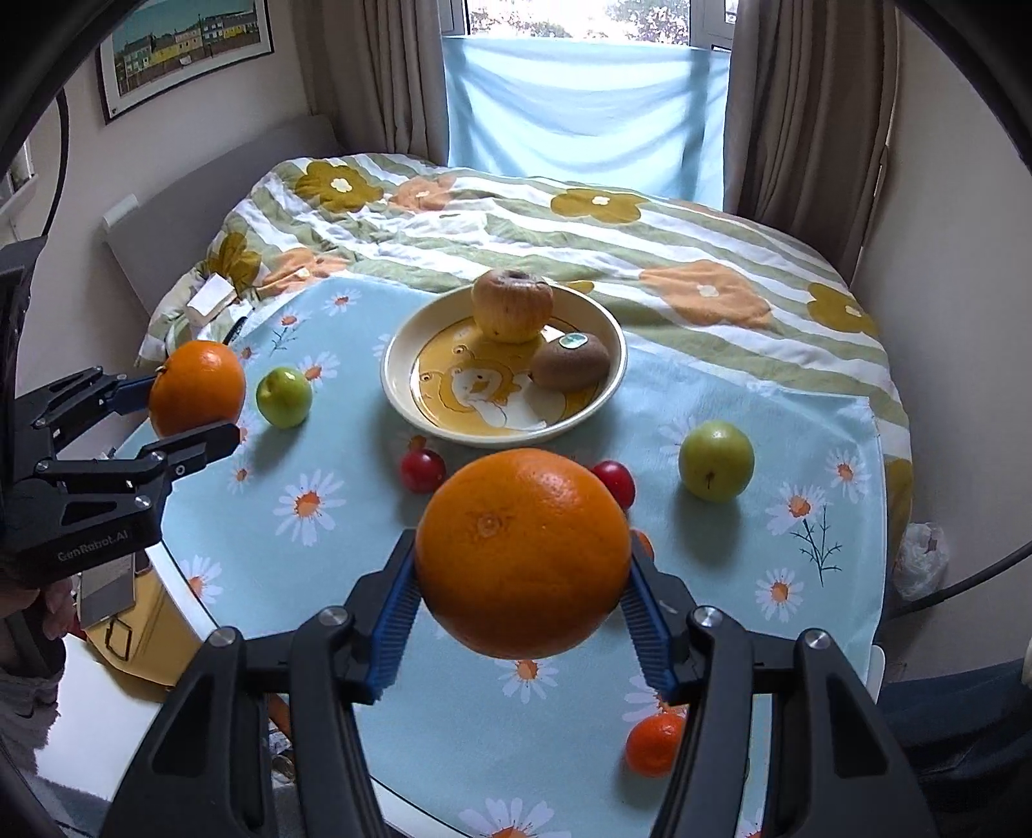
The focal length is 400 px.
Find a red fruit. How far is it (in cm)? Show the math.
Pixel: (625, 487)
Edges: (602, 461), (634, 500)
Span in pixels = √((634 − 602)² + (500 − 461)²) = 50 px
Real span ≈ 3.3 cm
Distance from the camera = focal length × real span / span in pixels = 400 × 3.3 / 50 = 26.4 cm
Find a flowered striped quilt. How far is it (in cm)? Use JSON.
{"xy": [722, 289], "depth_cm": 70.7}
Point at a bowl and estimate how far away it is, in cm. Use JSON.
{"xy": [464, 388], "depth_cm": 32.8}
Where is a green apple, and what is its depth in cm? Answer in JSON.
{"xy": [714, 461], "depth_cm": 23.2}
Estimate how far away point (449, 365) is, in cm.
34.5
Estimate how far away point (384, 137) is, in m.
1.213
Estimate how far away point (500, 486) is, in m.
0.094
